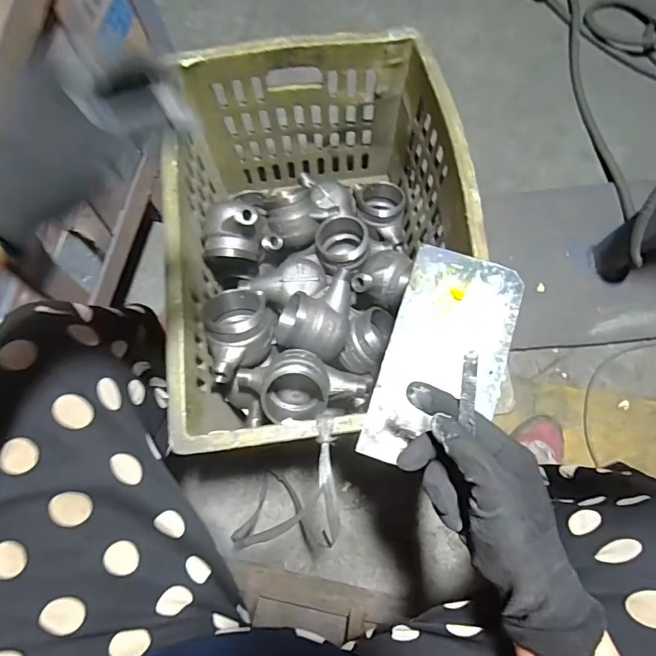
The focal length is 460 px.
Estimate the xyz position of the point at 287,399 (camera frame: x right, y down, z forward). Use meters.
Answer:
(-0.057, 0.099, 0.634)

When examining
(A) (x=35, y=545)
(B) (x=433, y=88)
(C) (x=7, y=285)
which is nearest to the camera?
(A) (x=35, y=545)

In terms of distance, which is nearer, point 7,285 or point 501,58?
point 7,285

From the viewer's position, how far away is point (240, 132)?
77.1cm

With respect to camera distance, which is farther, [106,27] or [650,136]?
[650,136]

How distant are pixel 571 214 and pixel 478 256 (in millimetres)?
449

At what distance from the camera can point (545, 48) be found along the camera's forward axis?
3.171ft

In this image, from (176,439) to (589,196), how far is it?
82.5 cm

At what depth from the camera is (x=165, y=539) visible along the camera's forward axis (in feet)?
1.259

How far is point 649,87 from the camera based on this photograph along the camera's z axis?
93.0 cm

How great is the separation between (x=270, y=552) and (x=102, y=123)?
0.677 meters

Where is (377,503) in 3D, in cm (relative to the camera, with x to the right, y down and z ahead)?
(8.2, 29.3, 76.4)

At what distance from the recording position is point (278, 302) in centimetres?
69.6

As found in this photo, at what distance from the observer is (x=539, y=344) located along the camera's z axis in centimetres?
80.6

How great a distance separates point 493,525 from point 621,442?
622 millimetres

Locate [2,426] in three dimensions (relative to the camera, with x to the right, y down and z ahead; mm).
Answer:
(-249, 75, 349)

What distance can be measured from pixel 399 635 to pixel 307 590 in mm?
347

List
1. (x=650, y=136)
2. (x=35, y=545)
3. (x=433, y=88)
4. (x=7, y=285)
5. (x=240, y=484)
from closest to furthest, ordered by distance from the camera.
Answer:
(x=35, y=545)
(x=7, y=285)
(x=433, y=88)
(x=240, y=484)
(x=650, y=136)

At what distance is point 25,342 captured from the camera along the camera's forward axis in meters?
0.360

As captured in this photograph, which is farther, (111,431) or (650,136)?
(650,136)

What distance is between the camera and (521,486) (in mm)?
303

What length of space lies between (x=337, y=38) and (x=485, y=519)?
0.620 m

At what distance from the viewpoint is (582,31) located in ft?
3.182
